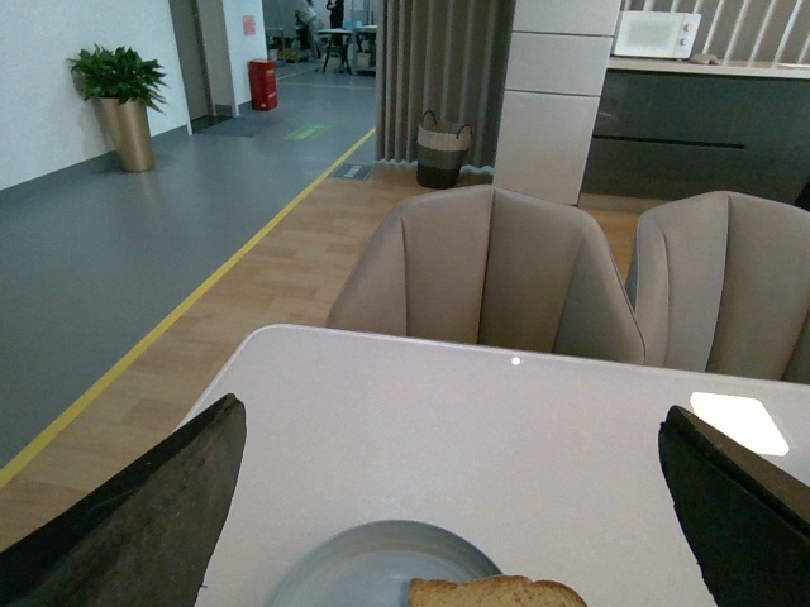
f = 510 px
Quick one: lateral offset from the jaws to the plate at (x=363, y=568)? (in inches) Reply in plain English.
The side-to-side move that centers the gripper on the plate at (x=363, y=568) is 1.7 inches to the left.
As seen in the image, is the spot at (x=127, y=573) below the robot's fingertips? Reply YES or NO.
YES.
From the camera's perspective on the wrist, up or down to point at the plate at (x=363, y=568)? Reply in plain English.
In image space, the end effector points at the plate at (x=363, y=568) after moving down.
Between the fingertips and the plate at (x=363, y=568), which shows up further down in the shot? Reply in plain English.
The plate at (x=363, y=568) is further down in the shot.
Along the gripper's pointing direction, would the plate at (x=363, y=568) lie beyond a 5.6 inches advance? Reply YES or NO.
YES.
